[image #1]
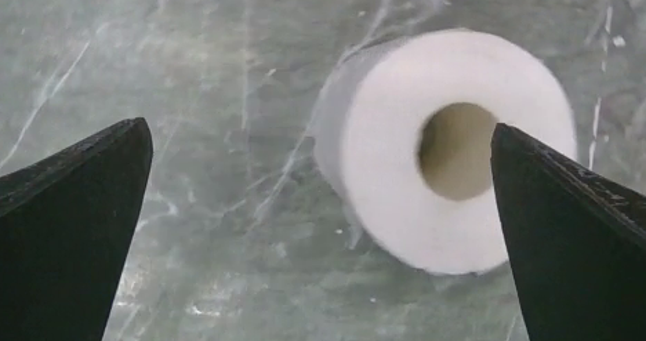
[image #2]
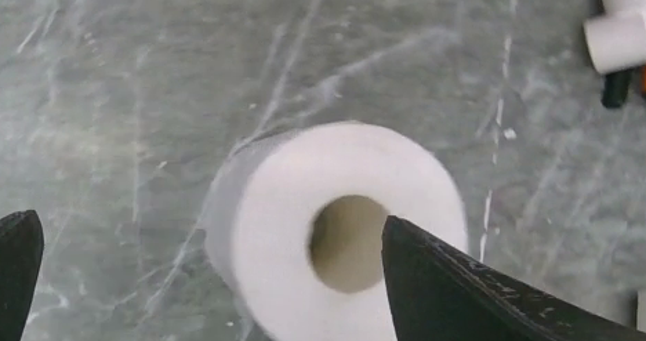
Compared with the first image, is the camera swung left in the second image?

No

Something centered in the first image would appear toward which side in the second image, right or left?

Left

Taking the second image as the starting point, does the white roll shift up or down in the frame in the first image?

Up

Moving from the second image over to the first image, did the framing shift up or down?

Down

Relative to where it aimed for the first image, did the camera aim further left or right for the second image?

Right

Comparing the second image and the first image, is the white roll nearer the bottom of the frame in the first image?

No

